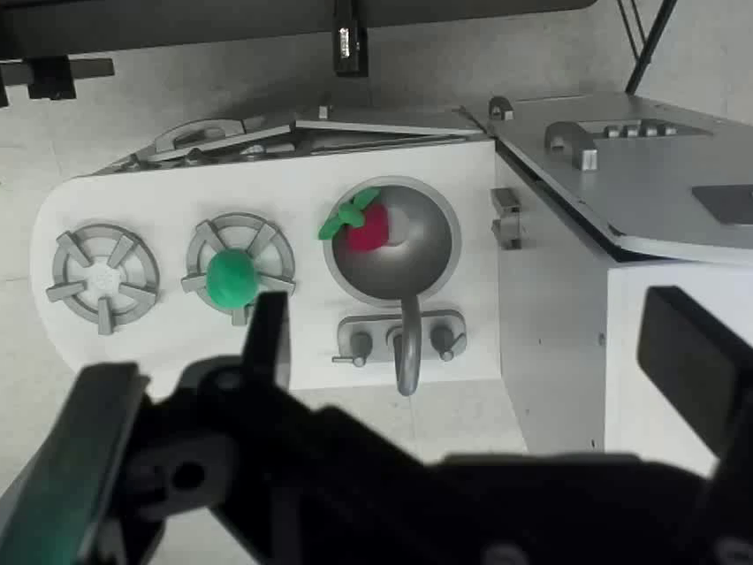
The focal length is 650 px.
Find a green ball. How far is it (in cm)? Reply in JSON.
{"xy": [232, 278], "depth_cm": 71.3}
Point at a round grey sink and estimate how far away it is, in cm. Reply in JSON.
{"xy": [429, 269], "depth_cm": 77.4}
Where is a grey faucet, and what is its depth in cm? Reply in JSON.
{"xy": [408, 339], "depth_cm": 62.7}
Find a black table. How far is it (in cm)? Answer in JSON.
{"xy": [185, 16], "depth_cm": 54.5}
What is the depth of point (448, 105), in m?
1.149
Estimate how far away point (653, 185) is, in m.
0.479
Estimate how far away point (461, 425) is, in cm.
138.1
